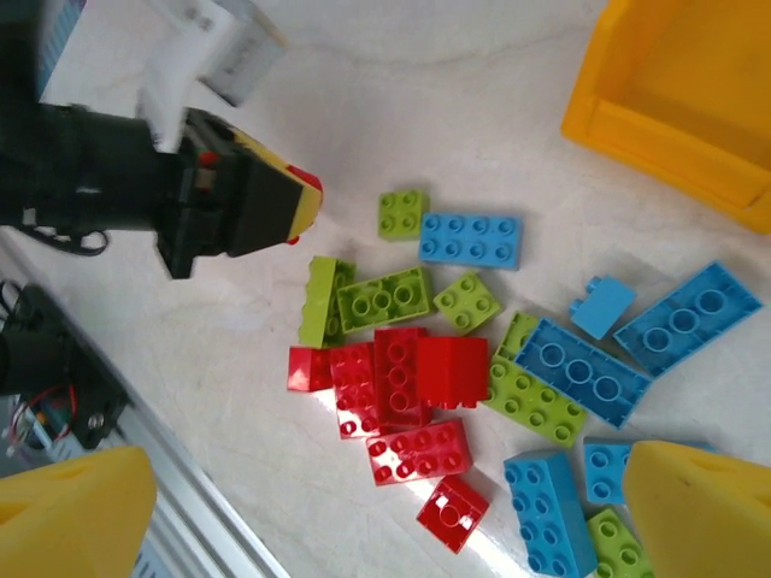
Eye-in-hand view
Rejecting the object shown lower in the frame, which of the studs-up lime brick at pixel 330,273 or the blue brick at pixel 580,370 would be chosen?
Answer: the studs-up lime brick
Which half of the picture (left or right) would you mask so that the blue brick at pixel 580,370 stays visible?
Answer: left
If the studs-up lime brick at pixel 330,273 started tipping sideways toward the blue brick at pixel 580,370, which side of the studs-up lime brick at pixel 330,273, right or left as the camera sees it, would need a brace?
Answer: right
